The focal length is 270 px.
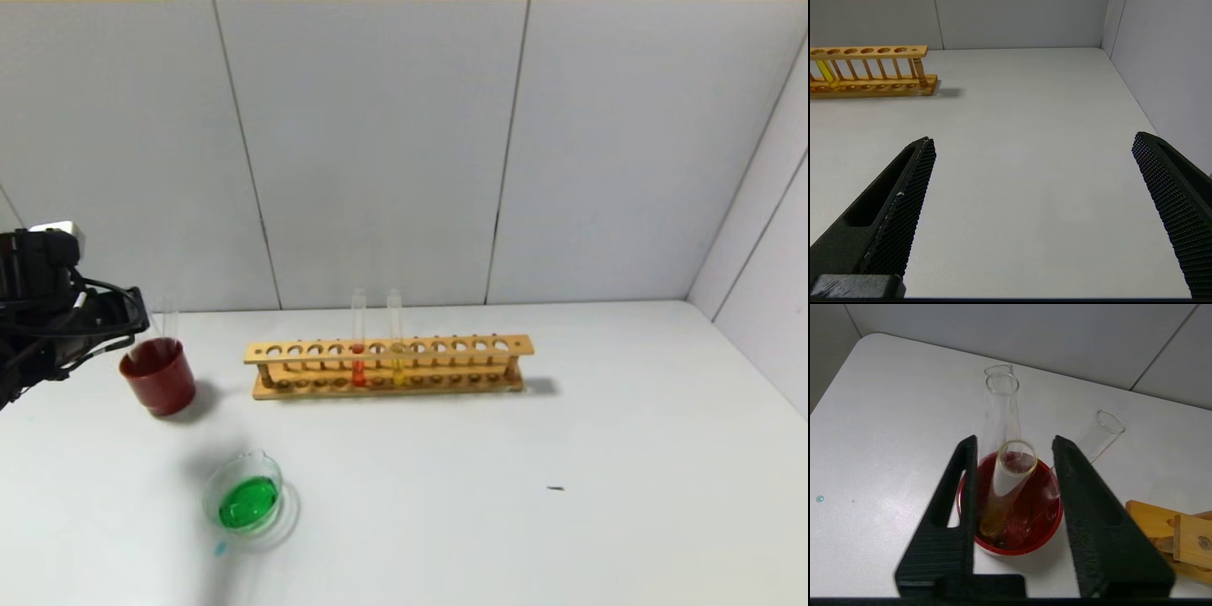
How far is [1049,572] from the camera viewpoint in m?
0.277

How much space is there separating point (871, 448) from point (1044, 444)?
20.8 centimetres

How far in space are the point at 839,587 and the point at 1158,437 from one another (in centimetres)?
39.8

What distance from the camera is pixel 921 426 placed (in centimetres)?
32.9

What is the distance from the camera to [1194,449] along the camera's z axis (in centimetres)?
35.2

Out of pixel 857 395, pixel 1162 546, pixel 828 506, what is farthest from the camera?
pixel 857 395

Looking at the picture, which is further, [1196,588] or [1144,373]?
[1144,373]

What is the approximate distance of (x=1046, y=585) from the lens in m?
0.272

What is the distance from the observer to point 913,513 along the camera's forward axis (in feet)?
0.937

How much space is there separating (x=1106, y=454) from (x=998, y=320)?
210mm

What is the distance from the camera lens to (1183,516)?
0.721ft

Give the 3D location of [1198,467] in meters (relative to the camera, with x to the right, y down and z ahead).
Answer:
(0.227, 0.015, 0.342)

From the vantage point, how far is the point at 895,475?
300 mm

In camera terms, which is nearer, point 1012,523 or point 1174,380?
point 1012,523

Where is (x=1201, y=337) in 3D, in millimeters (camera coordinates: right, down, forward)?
(196, -122, 291)

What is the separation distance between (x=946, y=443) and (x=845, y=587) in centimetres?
18.0

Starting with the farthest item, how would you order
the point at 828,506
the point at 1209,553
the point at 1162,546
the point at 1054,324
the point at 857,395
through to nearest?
the point at 857,395, the point at 1054,324, the point at 828,506, the point at 1162,546, the point at 1209,553

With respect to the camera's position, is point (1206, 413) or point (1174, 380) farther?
point (1206, 413)

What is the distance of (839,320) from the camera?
0.384 metres

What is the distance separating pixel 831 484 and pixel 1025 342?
288 millimetres

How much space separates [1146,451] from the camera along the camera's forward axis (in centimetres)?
34.4

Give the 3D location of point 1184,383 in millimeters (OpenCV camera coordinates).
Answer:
(216, -90, 349)

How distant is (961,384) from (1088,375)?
0.571ft
